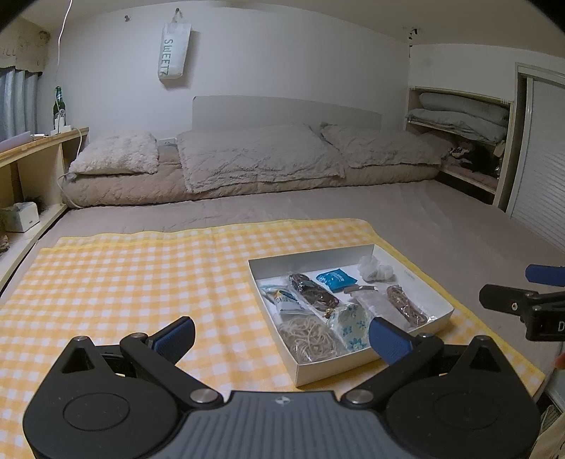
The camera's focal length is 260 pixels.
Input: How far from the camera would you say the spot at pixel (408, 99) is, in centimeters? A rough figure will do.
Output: ~141 centimeters
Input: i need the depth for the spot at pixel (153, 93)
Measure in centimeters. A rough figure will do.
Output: ~98 centimeters
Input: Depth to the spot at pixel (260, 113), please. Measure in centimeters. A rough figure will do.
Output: ~122 centimeters
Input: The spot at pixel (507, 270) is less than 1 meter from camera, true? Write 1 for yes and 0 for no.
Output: 1
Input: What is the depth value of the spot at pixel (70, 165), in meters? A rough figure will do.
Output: ~0.72 meters
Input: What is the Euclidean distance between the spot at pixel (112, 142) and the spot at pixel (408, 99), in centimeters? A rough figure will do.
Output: ~177 centimeters
